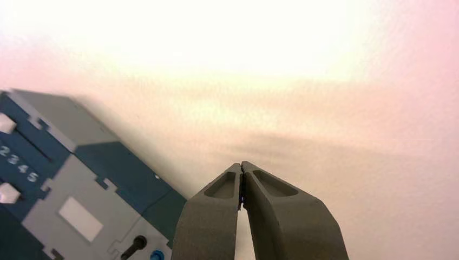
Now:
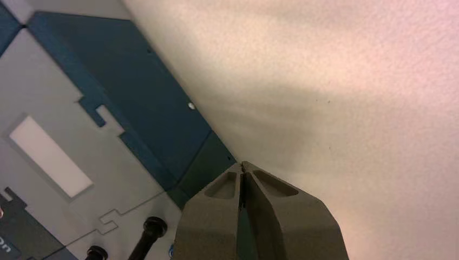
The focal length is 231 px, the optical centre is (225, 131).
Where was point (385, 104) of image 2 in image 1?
hidden
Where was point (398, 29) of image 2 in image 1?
[275, 153]
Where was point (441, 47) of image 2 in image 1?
[297, 162]
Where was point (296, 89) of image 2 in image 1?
hidden
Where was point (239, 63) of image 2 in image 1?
[197, 171]
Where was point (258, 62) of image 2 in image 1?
[208, 170]
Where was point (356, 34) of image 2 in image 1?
[256, 156]
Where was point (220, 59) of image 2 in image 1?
[187, 169]
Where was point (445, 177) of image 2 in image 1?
hidden
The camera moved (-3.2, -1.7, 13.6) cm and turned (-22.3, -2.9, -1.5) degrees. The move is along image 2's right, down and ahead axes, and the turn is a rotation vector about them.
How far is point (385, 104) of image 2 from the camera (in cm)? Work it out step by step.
In image 1: hidden, so can't triangulate
Estimated depth ≈ 16.7 cm
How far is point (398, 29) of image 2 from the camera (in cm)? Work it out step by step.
In image 1: (275, 153)
Lens distortion: small
Corrected for the turn = (275, 153) rotated by (22.3, 2.9, 1.5) degrees = (290, 62)
Parallax in x = 290 − 398 = -108 px
Pixels from centre = 290 − 225 = 65 px
Depth = (focal length × move right − pixels from centre × move ahead) ÷ parallax = (231 × (-3.2) − 65 × 13.6) ÷ (-108) = (-739.2 − 884) ÷ (-108) = -1623.2 ÷ (-108) = 15.0 cm
